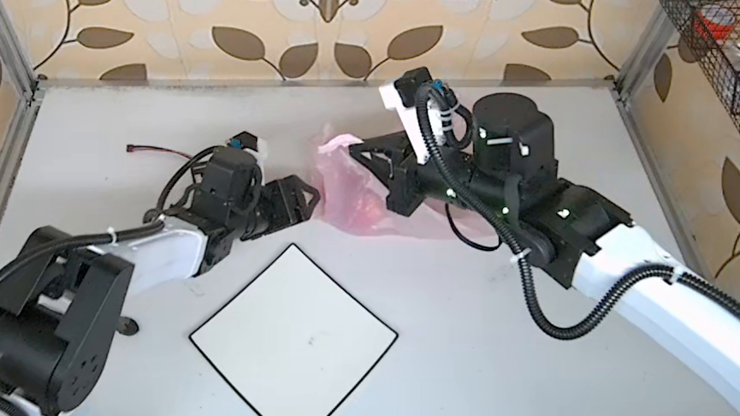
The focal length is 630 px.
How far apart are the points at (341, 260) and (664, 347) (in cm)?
53.2
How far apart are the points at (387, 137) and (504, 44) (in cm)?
61.0
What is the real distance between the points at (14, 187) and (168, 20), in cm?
40.0
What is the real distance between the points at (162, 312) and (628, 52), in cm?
96.7
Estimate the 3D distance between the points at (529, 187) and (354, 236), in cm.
45.4
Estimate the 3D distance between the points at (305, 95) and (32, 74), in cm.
54.8
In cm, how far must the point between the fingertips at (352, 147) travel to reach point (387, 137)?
5.3
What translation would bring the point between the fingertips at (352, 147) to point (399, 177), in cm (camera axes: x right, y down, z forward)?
3.8, 3.0, -9.6
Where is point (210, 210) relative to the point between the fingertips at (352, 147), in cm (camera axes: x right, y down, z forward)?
-16.8, 7.6, 3.3
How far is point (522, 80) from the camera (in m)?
1.256
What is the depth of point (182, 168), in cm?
92.0
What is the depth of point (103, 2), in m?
1.134
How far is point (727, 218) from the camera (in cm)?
98.8
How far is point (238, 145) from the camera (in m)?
0.890
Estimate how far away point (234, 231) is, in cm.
75.8
